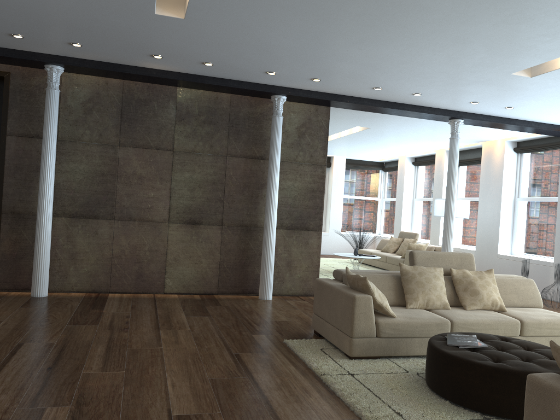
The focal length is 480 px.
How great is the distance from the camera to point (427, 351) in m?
3.75

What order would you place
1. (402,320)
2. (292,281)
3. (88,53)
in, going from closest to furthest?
1. (402,320)
2. (88,53)
3. (292,281)

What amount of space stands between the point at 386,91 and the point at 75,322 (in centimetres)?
479

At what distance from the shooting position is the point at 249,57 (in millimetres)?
5511

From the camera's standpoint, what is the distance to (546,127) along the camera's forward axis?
26.2 ft

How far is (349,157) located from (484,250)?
5.61 m

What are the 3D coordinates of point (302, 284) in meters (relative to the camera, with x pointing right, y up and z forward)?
(0.33, -1.12, 7.33)

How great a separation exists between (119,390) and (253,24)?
331 cm

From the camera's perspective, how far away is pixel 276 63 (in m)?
5.67

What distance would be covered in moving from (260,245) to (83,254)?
2432 millimetres

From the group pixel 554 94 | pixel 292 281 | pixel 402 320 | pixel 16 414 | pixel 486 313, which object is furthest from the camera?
pixel 292 281

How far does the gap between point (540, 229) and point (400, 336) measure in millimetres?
6383

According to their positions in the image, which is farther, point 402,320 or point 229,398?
point 402,320

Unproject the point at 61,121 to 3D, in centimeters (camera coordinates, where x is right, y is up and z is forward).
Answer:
(-287, 117, 637)

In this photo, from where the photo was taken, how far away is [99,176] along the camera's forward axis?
21.4 ft

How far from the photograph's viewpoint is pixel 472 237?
11.2m

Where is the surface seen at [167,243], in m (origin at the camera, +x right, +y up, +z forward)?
(-1.57, -0.47, 6.77)

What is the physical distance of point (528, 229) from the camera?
9.61 meters

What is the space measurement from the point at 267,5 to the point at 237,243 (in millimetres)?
3728

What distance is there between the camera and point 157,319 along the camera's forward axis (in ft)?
17.4

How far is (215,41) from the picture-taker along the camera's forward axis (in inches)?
200

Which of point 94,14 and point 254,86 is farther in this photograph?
point 254,86
